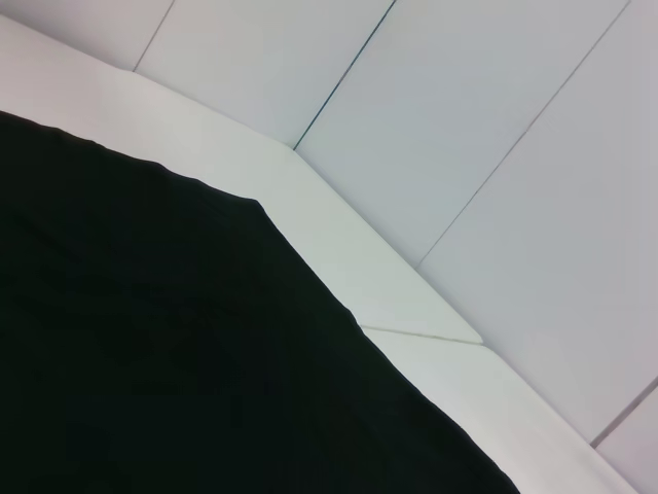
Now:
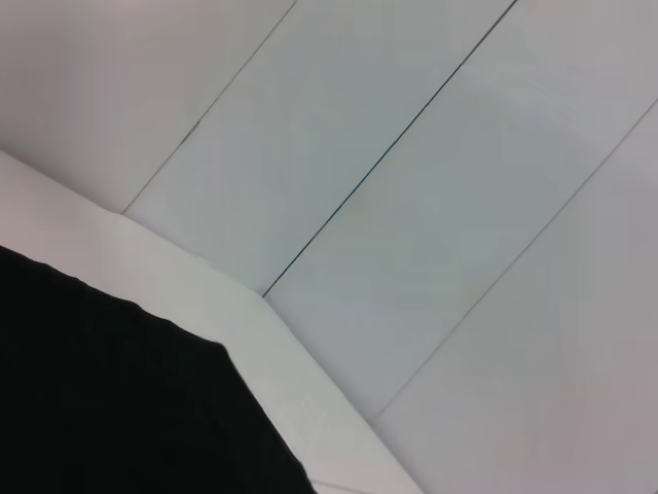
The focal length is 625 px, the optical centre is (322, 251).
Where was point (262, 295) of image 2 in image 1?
[293, 148]
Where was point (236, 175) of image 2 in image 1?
[250, 16]
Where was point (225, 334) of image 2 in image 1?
[258, 191]
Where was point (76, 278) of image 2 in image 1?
[92, 141]
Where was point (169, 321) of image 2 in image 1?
[197, 180]
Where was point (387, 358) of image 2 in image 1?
[428, 202]
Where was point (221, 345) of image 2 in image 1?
[254, 201]
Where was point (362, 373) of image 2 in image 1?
[403, 219]
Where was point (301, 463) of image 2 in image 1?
[349, 310]
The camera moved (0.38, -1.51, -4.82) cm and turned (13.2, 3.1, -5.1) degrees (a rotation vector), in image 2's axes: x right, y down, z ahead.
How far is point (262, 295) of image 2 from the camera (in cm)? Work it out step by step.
In image 1: (293, 148)
Lens distortion: small
Without the rotation = (293, 148) rotated by (-13.2, -3.1, 5.1) degrees = (262, 289)
Parallax in y = 289 - 295 = -6 px, too small to triangulate
Depth ≈ 135.6 cm
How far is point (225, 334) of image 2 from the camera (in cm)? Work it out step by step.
In image 1: (258, 191)
Lens distortion: small
Without the rotation = (258, 191) rotated by (-13.2, -3.1, 5.1) degrees = (222, 329)
Parallax in y = 329 - 334 = -5 px, too small to triangulate
Depth ≈ 92.5 cm
